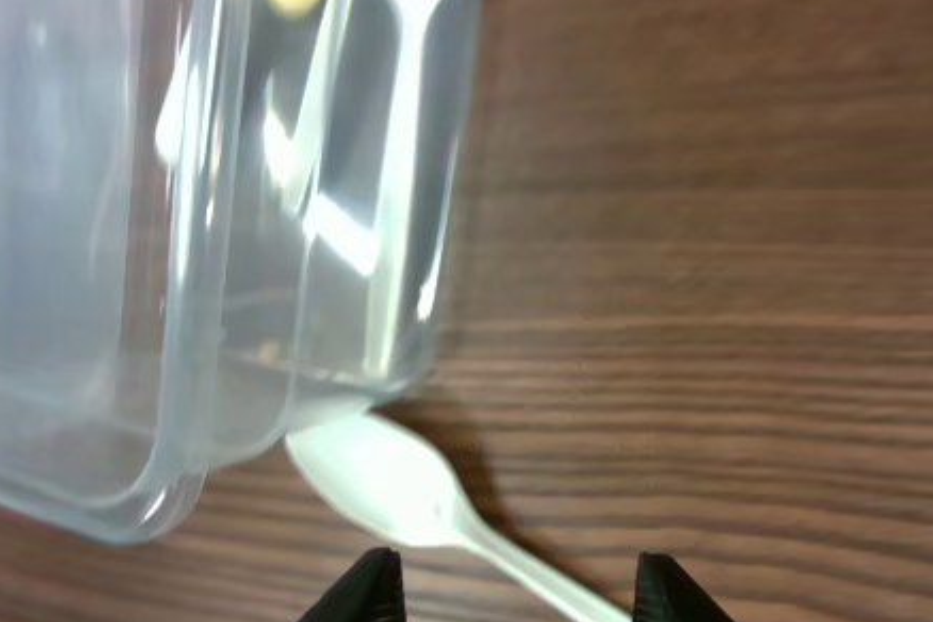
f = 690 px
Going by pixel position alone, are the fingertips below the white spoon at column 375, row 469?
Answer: Yes.
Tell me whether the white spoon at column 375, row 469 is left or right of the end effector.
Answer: Looks like left.
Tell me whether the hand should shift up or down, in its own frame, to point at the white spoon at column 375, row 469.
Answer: You'd move down.
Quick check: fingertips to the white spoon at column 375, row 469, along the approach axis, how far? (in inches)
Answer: Still 4 in.
